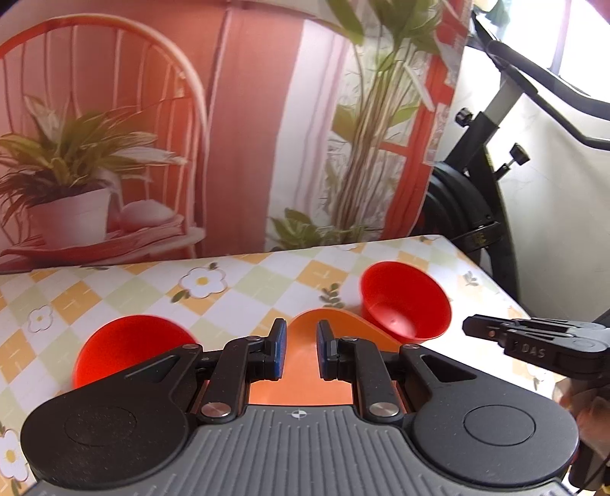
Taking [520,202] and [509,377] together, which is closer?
[509,377]

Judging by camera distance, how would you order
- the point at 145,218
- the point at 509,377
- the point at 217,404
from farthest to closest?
the point at 145,218, the point at 509,377, the point at 217,404

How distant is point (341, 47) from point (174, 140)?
285 mm

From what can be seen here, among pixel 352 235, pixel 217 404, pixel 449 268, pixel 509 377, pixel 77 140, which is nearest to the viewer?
pixel 217 404

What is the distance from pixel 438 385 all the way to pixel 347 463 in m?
0.04

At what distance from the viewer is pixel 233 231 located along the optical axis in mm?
502

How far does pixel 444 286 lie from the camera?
0.41 meters

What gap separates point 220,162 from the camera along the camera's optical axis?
15.92 inches

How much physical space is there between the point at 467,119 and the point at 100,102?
775mm

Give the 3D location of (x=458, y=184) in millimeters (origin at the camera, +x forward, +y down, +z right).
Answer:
(650, -194, 419)

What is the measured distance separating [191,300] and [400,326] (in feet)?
0.84

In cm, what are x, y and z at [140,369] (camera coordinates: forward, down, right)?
(7.2, 3.4, -4.8)

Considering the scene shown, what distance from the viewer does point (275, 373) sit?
0.10 meters

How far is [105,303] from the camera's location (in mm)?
279

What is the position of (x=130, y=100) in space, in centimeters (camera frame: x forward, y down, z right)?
(26.8, -19.4, -20.9)

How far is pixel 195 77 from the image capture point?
0.951 feet

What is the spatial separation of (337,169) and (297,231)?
0.469 ft

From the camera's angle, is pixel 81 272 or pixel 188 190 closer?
pixel 81 272

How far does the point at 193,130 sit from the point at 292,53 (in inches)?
6.94

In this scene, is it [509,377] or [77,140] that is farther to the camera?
[509,377]

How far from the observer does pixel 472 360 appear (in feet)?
1.01

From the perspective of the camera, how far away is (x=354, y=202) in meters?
0.58

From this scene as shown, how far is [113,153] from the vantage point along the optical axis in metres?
0.30
